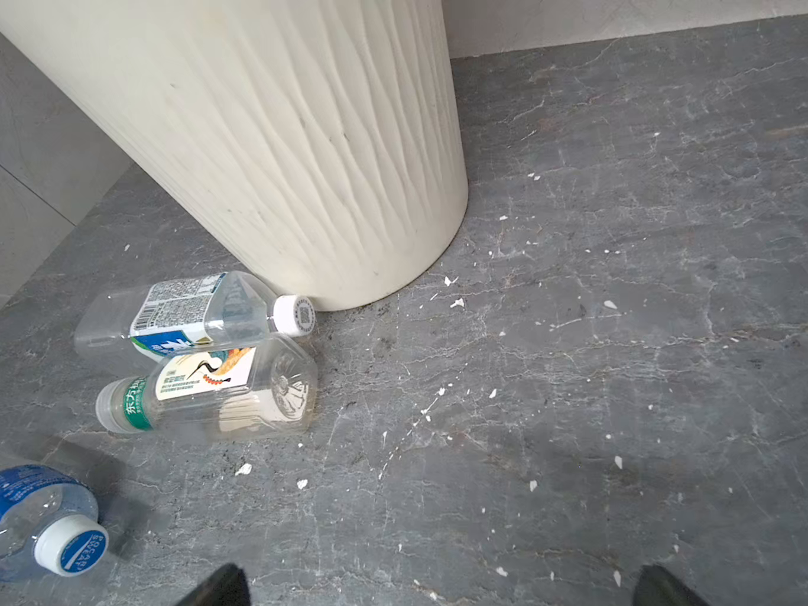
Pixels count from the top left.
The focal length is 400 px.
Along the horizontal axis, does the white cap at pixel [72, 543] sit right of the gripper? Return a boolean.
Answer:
False
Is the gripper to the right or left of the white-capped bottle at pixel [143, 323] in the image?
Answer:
right
